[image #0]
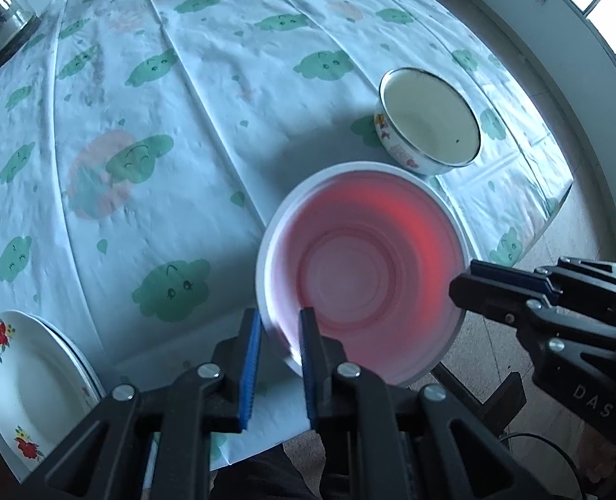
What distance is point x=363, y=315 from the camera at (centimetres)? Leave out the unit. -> 17.6
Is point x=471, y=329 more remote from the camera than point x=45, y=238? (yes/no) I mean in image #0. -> yes
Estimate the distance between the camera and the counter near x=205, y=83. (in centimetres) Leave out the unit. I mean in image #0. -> 22.8
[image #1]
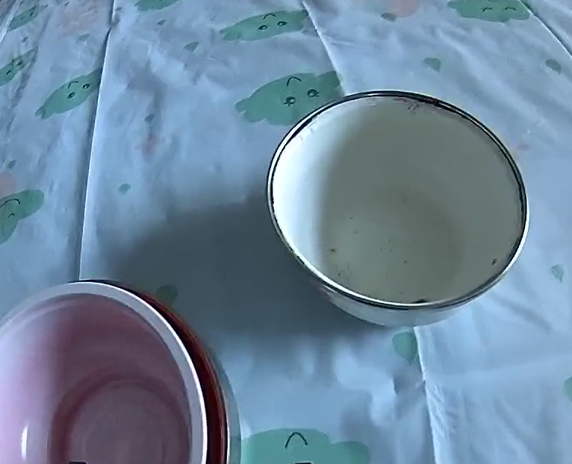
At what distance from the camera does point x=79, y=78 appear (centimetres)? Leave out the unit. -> 35.4
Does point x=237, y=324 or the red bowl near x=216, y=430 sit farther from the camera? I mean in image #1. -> point x=237, y=324
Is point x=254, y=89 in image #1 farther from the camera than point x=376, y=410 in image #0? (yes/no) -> yes
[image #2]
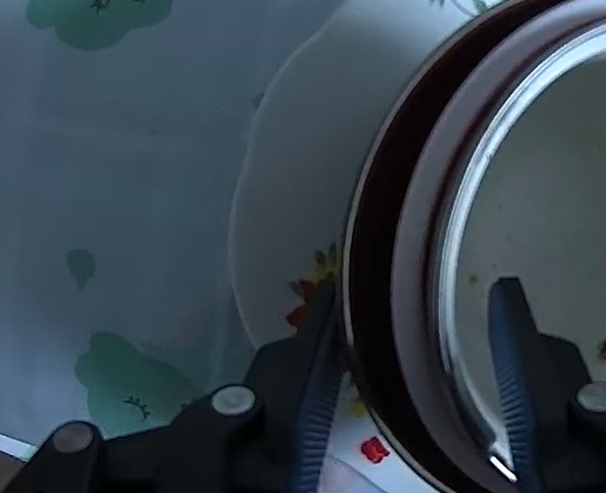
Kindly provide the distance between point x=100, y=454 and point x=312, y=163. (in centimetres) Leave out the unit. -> 8.9
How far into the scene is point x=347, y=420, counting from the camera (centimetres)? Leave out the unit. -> 14.8
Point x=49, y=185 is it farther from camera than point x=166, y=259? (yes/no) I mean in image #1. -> yes
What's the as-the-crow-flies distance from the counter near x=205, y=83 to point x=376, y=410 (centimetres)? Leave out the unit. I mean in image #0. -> 28.8
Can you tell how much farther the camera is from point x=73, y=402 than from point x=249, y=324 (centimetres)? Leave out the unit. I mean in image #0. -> 5.2
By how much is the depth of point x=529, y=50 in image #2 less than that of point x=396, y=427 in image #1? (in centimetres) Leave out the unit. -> 8.7
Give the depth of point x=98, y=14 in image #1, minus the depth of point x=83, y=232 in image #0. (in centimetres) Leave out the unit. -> 22.5
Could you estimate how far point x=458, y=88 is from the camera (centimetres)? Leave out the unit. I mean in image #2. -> 8.9
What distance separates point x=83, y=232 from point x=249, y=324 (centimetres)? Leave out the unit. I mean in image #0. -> 19.8
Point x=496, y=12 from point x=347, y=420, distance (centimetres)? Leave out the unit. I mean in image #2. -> 11.2
